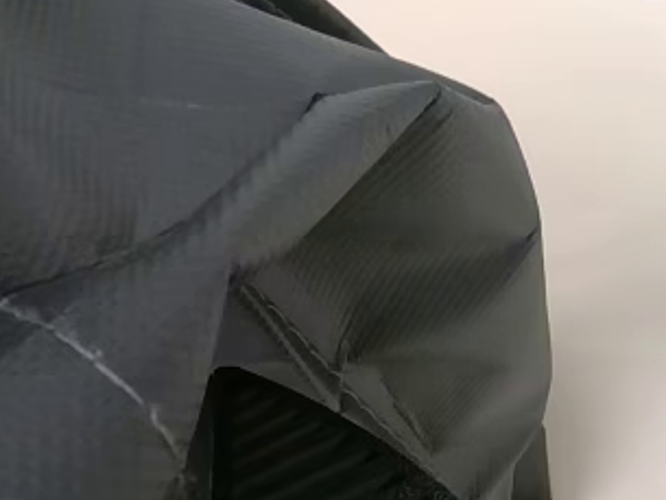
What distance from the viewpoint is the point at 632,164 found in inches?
17.25

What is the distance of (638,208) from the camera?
0.43m

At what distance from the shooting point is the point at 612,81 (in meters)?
0.47

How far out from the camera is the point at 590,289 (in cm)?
41.3

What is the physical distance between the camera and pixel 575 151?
0.45 metres

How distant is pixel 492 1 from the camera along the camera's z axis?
0.52 metres

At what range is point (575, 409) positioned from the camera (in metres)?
0.39

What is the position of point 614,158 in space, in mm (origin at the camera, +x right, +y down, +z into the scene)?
(136, -43, 443)

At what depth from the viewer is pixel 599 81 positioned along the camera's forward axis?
1.532ft

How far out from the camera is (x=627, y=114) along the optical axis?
1.485 ft
